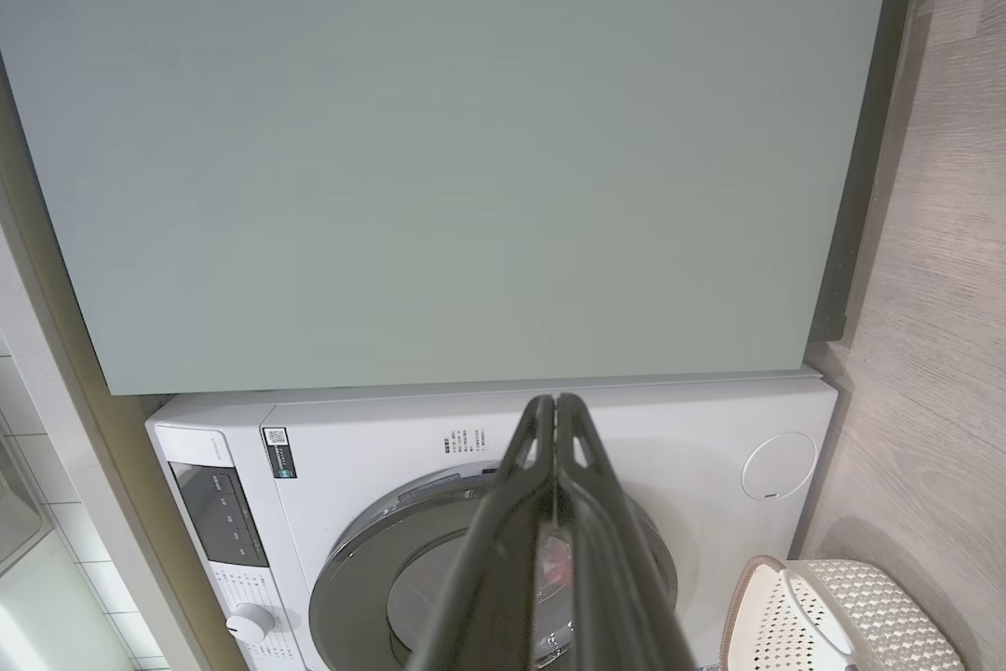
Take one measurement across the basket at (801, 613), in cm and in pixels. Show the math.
True size: about 24.3 cm
Endpoints: (728, 613), (923, 613)
Size in the image = 923 - 728 = 195 px
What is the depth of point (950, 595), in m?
0.488
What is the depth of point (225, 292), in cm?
45.6
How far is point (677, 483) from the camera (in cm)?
62.3
